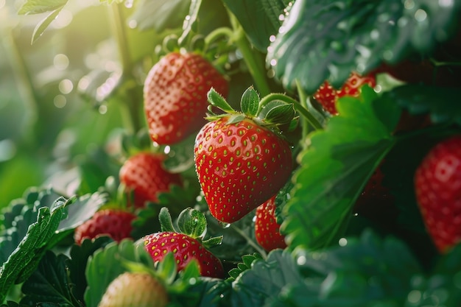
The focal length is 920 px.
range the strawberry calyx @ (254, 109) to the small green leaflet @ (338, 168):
6.4 cm.
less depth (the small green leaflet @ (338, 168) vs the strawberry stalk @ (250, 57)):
The small green leaflet.
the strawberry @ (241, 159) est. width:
3.3 cm.
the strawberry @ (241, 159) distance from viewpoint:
30.6 cm.
